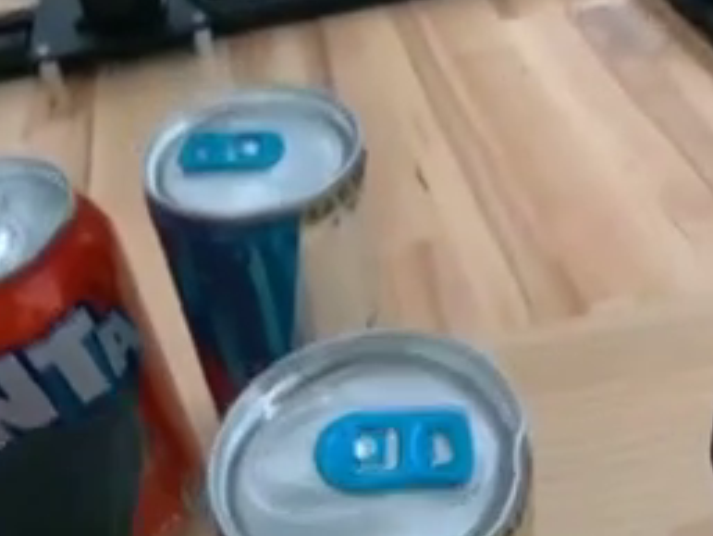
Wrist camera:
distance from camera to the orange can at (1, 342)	210 mm
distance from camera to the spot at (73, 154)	551 mm
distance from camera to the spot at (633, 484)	287 mm
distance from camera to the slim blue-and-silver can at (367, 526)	137 mm
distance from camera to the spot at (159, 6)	628 mm
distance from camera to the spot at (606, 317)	341 mm
